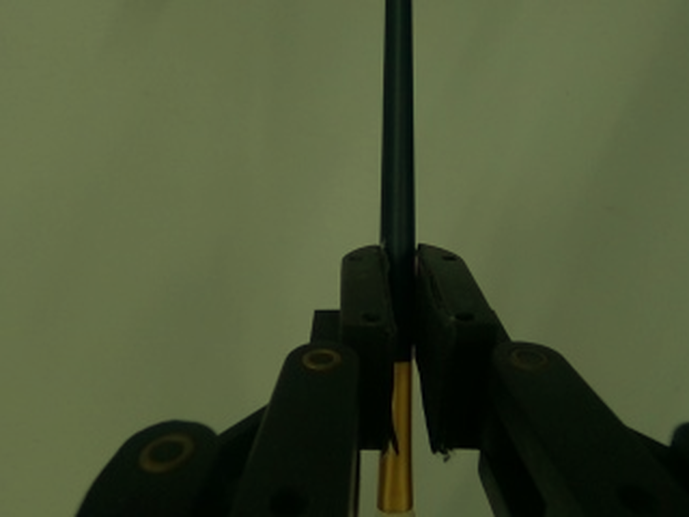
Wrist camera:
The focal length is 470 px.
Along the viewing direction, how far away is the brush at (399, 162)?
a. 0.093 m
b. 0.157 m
a. 0.093 m
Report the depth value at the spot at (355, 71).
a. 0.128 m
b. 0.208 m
b. 0.208 m
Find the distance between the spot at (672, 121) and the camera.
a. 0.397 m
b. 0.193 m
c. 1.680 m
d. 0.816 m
b. 0.193 m
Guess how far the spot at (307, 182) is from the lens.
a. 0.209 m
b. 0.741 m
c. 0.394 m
a. 0.209 m
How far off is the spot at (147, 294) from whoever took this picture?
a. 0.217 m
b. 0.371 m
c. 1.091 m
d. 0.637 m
a. 0.217 m
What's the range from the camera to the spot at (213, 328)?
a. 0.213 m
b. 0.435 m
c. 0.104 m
a. 0.213 m
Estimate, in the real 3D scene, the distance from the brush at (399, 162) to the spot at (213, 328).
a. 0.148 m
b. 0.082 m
a. 0.148 m
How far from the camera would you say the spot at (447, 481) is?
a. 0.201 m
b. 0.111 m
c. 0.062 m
a. 0.201 m
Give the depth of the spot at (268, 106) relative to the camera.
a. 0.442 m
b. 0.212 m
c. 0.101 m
b. 0.212 m
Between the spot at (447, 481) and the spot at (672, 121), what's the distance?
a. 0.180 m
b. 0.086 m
a. 0.180 m
